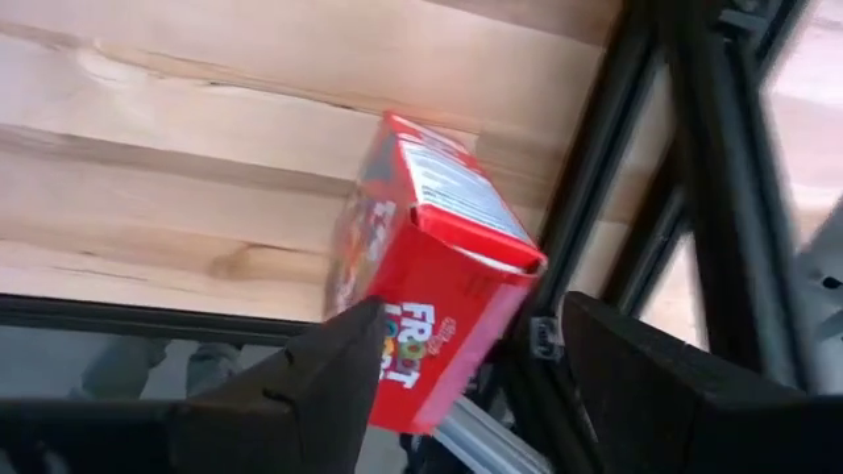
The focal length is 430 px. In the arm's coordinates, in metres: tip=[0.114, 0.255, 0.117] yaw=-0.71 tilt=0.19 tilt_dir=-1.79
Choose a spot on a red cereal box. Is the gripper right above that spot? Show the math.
Red cereal box: pixel (435, 275)
Spot straight below the gripper: (465, 293)
Gap right in the picture: about -0.009 m
Gap up in the picture: about 0.006 m
Picture right, in the arm's axes = (cos(yaw), sin(yaw)) = (cos(-0.71), sin(-0.71)) = (0.758, -0.652)
Picture up, in the arm's axes = (-sin(yaw), cos(yaw)) = (0.652, 0.758)
Move = gap right * picture right + gap up * picture up = -0.009 * (0.758, -0.652) + 0.006 * (0.652, 0.758) = (-0.003, 0.010) m
Goal = tip + move = (0.114, 0.255) + (-0.003, 0.010) = (0.111, 0.265) m
Length of the move = sqrt((-0.003)^2 + 0.010^2) = 0.010 m
Lined up (within 0.02 m)? 0.010 < 0.02, so yes
